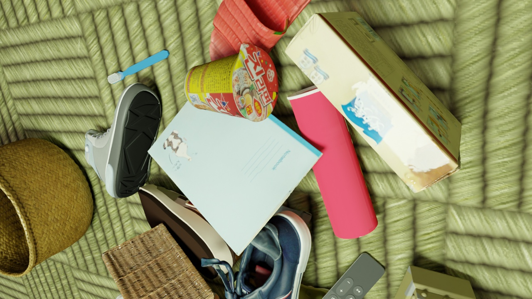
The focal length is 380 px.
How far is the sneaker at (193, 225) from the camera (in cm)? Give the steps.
Edge pixels: (145, 184), (233, 264)
True size parallel to the image plane ≈ 22.8 cm
Size in pixels = √((233 − 145)² + (264 − 184)²) = 119 px
Depth = focal length × true size ÷ size in pixels = 380 × 22.8 ÷ 119 = 72.8 cm
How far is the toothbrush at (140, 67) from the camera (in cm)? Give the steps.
Edge pixels: (108, 81), (168, 51)
True size parallel to the image plane ≈ 12.6 cm
Size in pixels = √((168 − 108)² + (81 − 51)²) = 67 px
Depth = focal length × true size ÷ size in pixels = 380 × 12.6 ÷ 67 = 71.5 cm
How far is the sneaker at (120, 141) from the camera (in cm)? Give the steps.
Edge pixels: (129, 85), (128, 196)
True size parallel to the image plane ≈ 22.1 cm
Size in pixels = √((129 − 128)² + (196 − 85)²) = 111 px
Depth = focal length × true size ÷ size in pixels = 380 × 22.1 ÷ 111 = 75.7 cm
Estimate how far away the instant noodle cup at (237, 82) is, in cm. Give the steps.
Edge pixels: (185, 82), (278, 82)
True size parallel to the image plane ≈ 13.5 cm
Size in pixels = 278 − 185 = 93 px
Depth = focal length × true size ÷ size in pixels = 380 × 13.5 ÷ 93 = 55.2 cm
